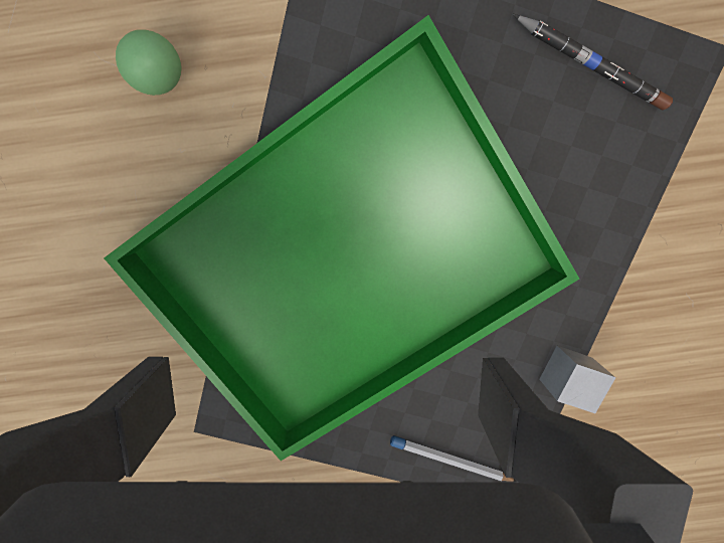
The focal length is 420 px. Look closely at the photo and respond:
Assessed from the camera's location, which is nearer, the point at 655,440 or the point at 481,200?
the point at 481,200

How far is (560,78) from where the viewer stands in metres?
0.259

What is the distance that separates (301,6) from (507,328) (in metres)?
0.247

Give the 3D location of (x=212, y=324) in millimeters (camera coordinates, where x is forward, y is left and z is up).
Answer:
(295, 105, -37)

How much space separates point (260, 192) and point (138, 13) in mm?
124

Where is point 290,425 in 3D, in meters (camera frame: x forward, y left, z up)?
(0.317, 0.054, -0.116)

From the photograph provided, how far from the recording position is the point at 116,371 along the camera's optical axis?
309 millimetres

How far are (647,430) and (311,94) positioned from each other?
350 mm

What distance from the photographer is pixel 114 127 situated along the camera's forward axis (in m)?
0.265

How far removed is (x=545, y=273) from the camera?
28.6 centimetres

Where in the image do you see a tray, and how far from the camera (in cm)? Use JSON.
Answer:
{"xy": [349, 247], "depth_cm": 28.2}

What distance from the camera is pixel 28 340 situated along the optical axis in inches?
11.90

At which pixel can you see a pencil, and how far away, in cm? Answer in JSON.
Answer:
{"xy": [447, 459], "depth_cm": 32.1}

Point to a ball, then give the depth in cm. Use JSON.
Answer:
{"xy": [148, 62], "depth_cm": 22.7}

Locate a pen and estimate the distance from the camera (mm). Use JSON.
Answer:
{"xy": [595, 62], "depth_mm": 250}

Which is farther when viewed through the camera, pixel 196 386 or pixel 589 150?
pixel 196 386

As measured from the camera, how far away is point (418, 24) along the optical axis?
228 mm

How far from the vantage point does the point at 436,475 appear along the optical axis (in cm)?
33.3

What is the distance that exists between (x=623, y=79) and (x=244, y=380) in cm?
31.5

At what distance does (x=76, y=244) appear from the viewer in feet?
0.934

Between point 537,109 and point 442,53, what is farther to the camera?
point 537,109

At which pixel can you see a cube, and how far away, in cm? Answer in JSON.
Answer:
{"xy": [576, 379], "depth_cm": 28.0}
